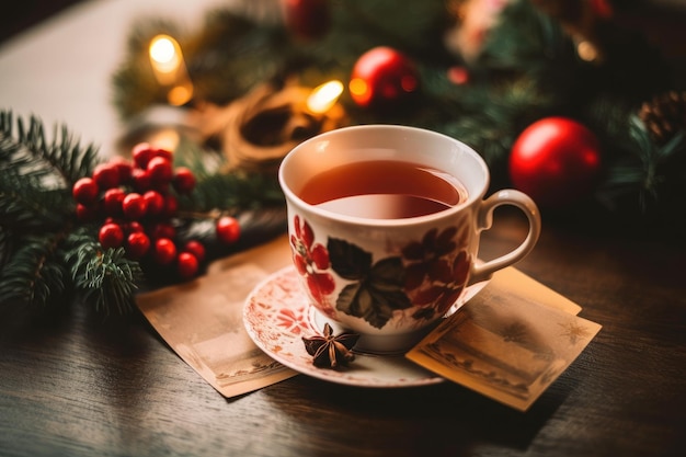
> How much is the width of the red christmas ornament at x=556, y=161?
A. 5 centimetres
B. 9 centimetres
A
> open gripper how much for the star anise?
A. 2 centimetres
B. 4 centimetres
A
> Tell me if the paper card at x=507, y=340 is wider than 3 centimetres.
A. Yes
B. No
A
> The teacup at x=392, y=228 less wide than 20 centimetres?
A. Yes
B. No
A
> Estimate the camera's range to the teacup at x=392, y=228.
A. 22 centimetres
B. 12 centimetres
C. 7 centimetres
D. 39 centimetres
D
